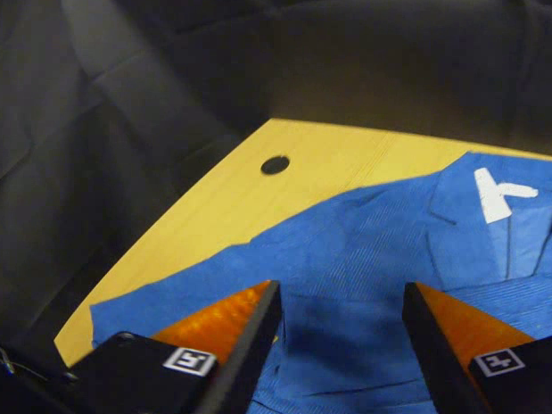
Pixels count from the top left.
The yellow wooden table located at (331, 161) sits 41.0 cm from the camera.
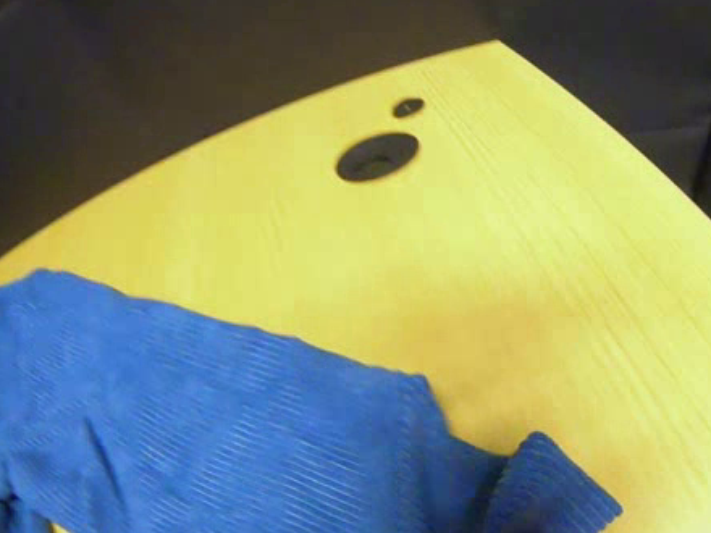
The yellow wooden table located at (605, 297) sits 17.9 cm from the camera.
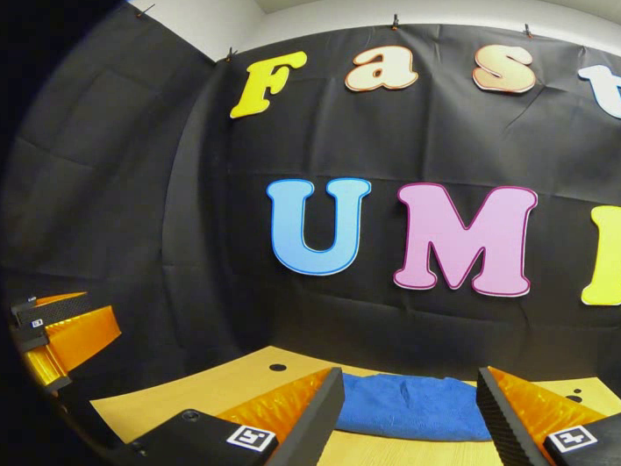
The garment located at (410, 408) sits 48.5 cm from the camera.
